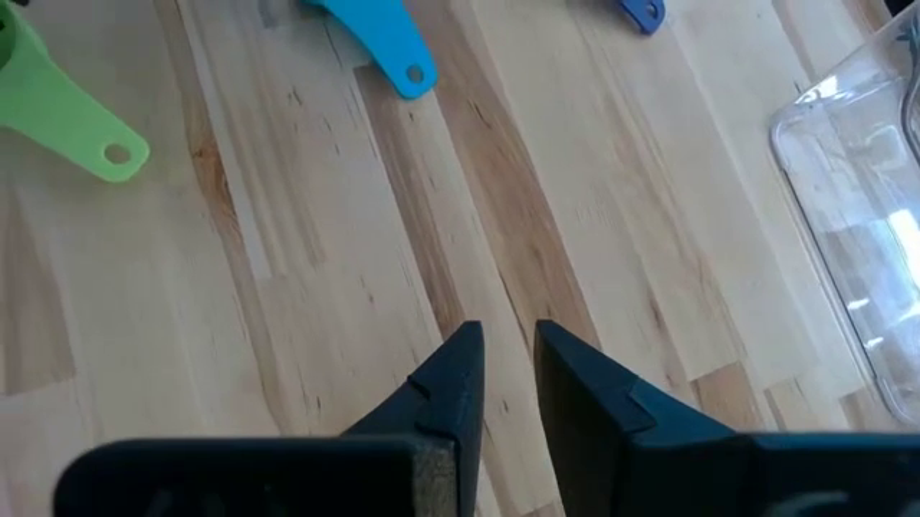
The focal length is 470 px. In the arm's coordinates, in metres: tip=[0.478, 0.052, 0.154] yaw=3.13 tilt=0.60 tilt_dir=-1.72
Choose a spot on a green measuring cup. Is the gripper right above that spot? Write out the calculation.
Green measuring cup: pixel (49, 109)
Spot straight below the gripper: (458, 357)
Gap right in the image ≈ -0.210 m
Gap up in the image ≈ 0.120 m
Image right, in the arm's axes = (cos(yaw), sin(yaw)) = (cos(3.13), sin(3.13)) = (-1.000, 0.012)
Image up, in the arm's axes = (-sin(yaw), cos(yaw)) = (-0.012, -1.000)
Move = gap right × image right + gap up × image up = -0.210 × (-1.000, 0.012) + 0.120 × (-0.012, -1.000) = (0.209, -0.123) m
Goal = tip + move = (0.478, 0.052) + (0.209, -0.123) = (0.687, -0.071) m
Distance to move = √(0.209² + (-0.123)²) = 0.243 m
Lined up (within 0.02 m)? 0.243 ≥ 0.02, so no
